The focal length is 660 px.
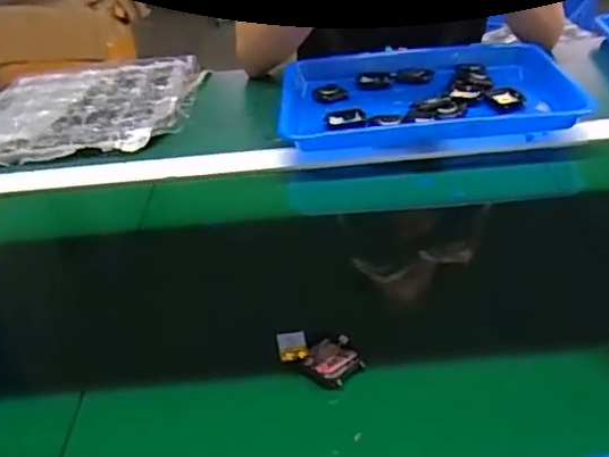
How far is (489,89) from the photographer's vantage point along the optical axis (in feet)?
2.463

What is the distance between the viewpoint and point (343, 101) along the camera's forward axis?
0.798m

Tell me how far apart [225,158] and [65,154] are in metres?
0.189

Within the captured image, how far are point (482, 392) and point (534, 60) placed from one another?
46.0 centimetres

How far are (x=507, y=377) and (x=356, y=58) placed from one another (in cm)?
48.4

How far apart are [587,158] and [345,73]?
1.030 feet

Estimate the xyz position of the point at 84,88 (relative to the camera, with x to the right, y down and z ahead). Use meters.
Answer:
(-0.295, -0.189, 0.897)

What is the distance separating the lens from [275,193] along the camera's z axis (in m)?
0.725

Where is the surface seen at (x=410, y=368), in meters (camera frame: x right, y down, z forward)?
(0.091, 0.120, 0.563)

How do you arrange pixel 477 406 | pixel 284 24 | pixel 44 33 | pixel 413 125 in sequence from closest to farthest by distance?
pixel 477 406 → pixel 413 125 → pixel 284 24 → pixel 44 33

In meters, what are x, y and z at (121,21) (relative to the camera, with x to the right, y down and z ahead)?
(-0.517, -0.585, 1.878)

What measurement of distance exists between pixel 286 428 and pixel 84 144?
1.285 feet

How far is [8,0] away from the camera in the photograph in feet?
5.719

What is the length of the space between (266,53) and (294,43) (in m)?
0.042

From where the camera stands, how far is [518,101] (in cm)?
72.5

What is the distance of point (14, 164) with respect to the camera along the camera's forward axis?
2.445 ft

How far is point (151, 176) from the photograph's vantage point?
718mm

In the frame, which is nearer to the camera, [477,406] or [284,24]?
[477,406]

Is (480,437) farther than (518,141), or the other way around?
(518,141)

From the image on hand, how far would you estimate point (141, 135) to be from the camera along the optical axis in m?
0.745

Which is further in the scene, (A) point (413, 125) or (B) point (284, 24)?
(B) point (284, 24)

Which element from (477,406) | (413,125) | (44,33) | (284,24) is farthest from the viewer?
(44,33)

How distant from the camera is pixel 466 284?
3.208ft
